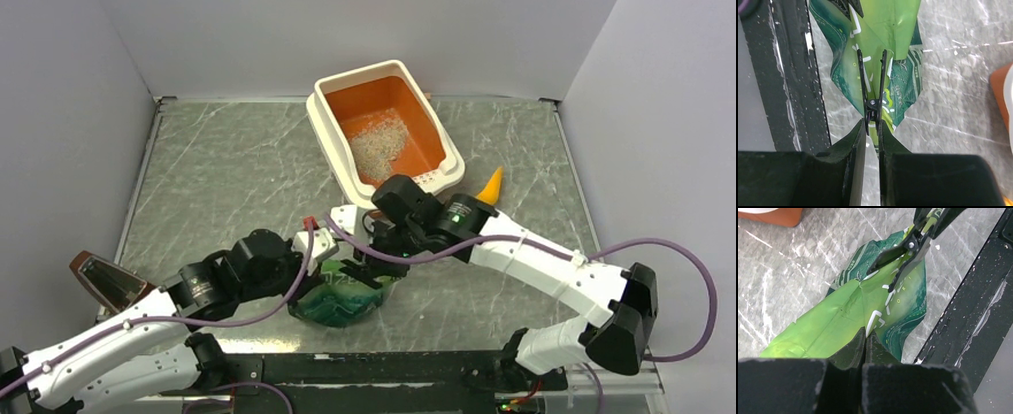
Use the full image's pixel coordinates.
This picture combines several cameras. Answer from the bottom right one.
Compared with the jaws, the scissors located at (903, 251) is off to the right.
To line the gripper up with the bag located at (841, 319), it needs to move 1.2 inches to the left.
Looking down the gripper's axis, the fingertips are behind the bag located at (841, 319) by 0.9 inches.
